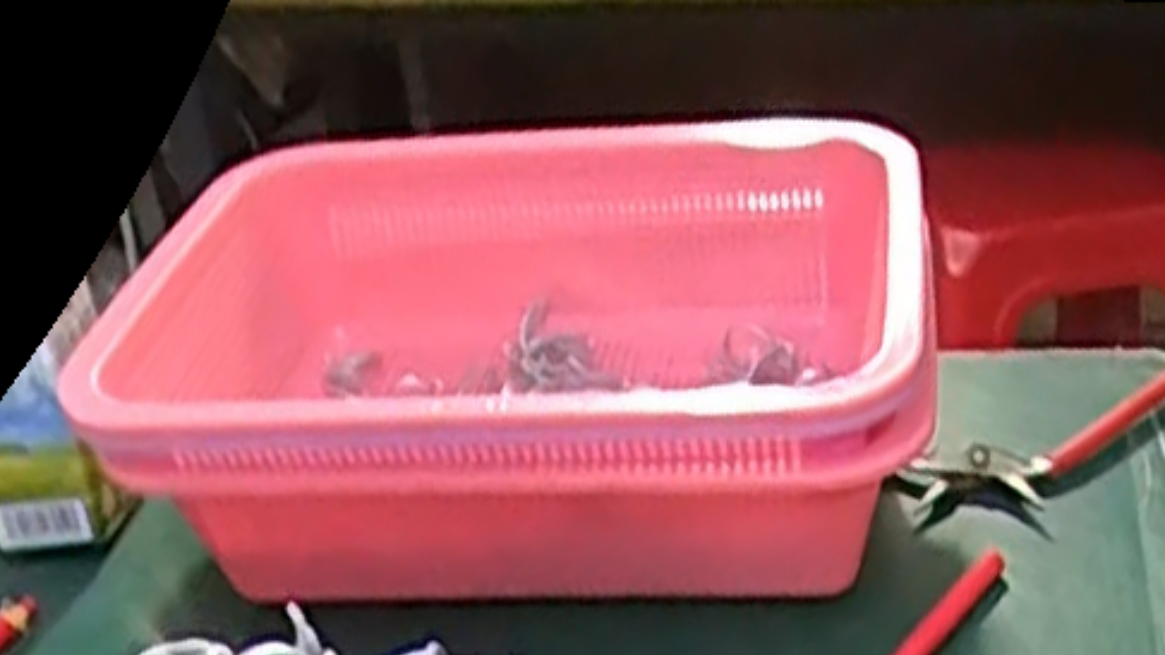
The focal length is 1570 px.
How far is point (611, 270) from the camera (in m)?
0.505
